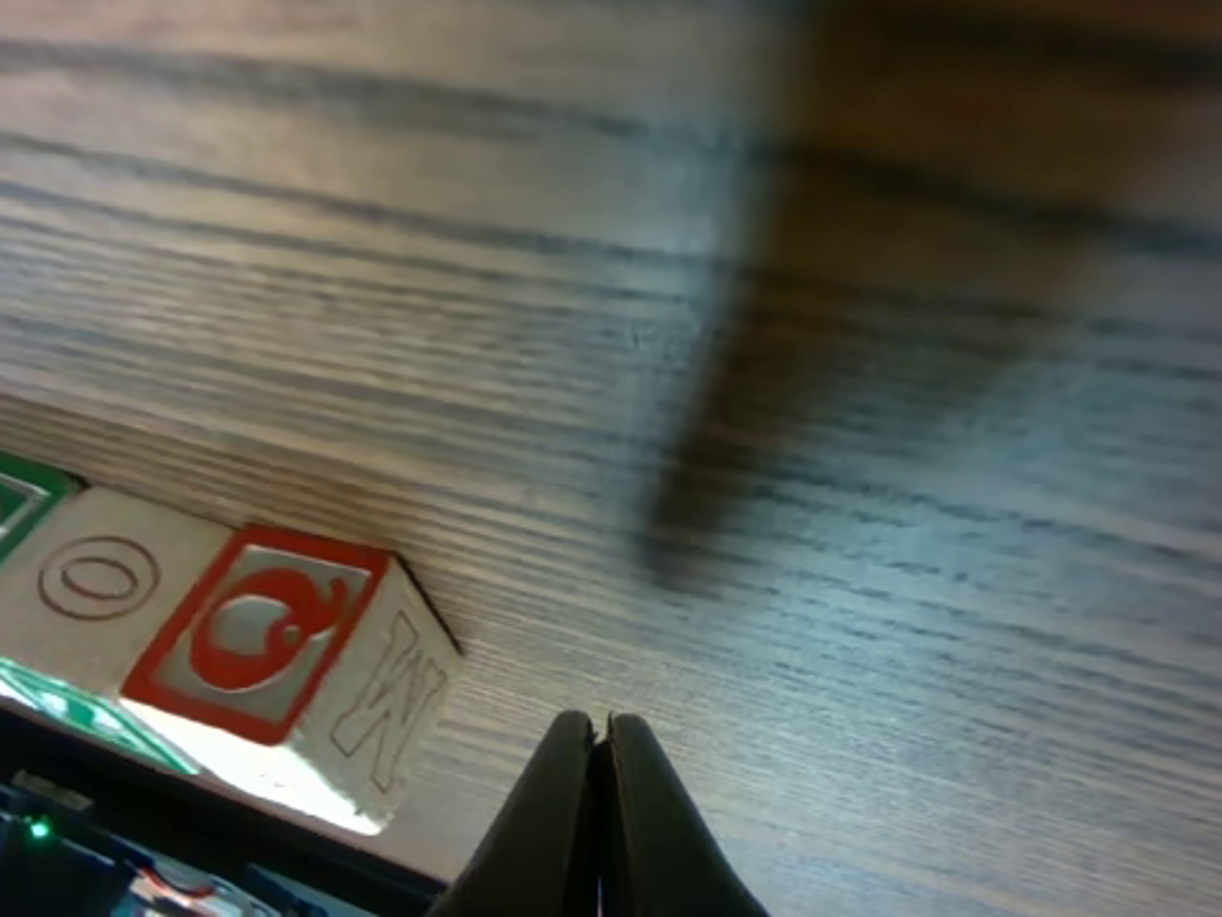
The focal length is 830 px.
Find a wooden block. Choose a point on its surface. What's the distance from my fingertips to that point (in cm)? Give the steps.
Where the fingertips would meet: at (593, 758), depth: about 9.5 cm
Wooden block: at (301, 663), depth: about 10.6 cm
Ahead = object depth - fingertip depth = 10.6 - 9.5 = 1.1 cm
Right of the fingertips: about -3.8 cm
Down from the fingertips: about -0.8 cm
Total distance = sqrt(ahead^2 + right^2 + down^2) = sqrt(1.1^2 + (-3.8)^2 + (-0.8)^2) = 4.0 cm
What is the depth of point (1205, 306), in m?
0.050
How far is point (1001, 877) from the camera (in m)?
0.128
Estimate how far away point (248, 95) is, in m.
0.063
